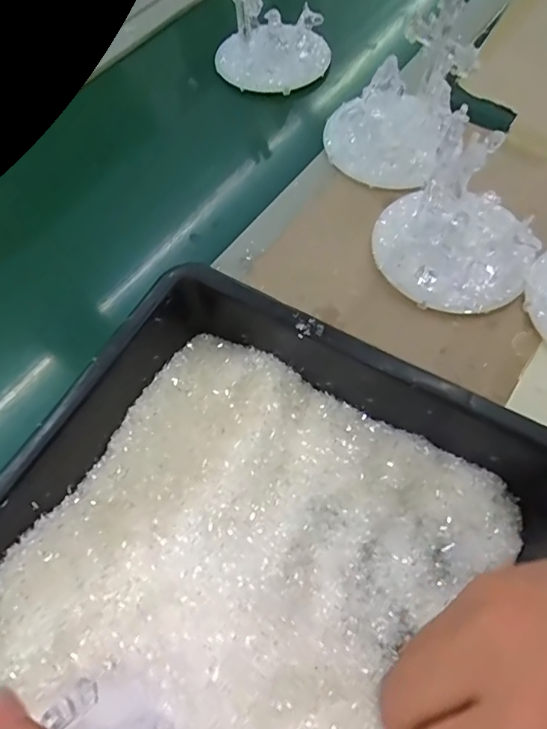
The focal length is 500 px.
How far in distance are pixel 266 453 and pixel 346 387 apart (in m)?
0.068

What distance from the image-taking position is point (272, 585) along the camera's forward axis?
11.36 inches

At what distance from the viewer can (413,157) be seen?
0.449 metres

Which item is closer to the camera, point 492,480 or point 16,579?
point 16,579

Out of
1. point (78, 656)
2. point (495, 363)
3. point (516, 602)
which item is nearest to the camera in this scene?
point (516, 602)

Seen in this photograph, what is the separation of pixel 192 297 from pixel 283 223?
6.21 inches

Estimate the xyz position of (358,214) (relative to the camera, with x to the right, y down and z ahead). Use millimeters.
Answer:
(76, -135, 445)

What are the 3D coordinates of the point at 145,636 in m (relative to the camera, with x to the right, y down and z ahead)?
(-0.068, 0.145, 0.273)

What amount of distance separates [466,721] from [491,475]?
0.157m

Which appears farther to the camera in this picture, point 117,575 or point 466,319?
point 466,319

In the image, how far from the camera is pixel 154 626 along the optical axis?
27.4 centimetres

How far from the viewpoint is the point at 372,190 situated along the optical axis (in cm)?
46.0

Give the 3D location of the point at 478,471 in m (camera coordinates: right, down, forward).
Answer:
(0.122, 0.064, 0.302)

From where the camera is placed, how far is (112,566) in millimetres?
286

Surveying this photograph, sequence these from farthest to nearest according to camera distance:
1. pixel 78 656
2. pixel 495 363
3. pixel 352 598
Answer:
1. pixel 495 363
2. pixel 352 598
3. pixel 78 656

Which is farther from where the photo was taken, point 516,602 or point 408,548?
point 408,548

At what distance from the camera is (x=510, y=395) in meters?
0.367

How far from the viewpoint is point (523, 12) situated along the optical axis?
0.789 m

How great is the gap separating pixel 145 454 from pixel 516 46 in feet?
3.040

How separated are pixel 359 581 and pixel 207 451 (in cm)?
12.1

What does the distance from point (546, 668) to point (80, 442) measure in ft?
0.833

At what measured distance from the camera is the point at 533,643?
0.566 feet

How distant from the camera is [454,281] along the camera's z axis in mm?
399
